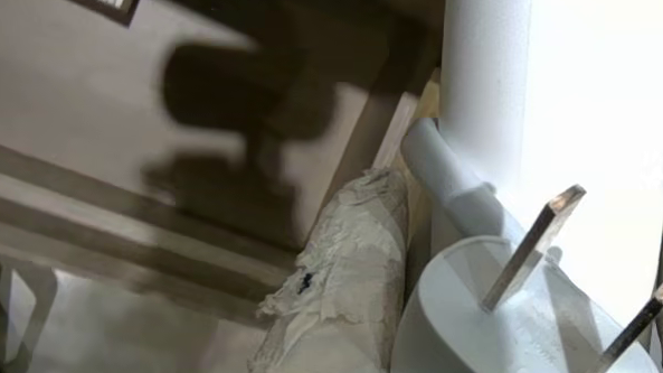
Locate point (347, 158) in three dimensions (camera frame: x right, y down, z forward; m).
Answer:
(0.021, -0.028, 0.760)

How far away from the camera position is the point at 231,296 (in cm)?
62.8

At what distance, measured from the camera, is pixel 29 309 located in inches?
40.43

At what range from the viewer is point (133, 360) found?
1069 mm

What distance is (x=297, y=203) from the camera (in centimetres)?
74.8

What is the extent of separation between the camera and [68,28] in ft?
2.20

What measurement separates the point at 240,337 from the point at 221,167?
0.44 metres

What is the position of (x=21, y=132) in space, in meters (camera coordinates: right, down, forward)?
(-0.260, -0.044, 0.678)

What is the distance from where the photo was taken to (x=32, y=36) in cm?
66.5

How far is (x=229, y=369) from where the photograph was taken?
1.10 m

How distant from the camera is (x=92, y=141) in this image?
0.69 m
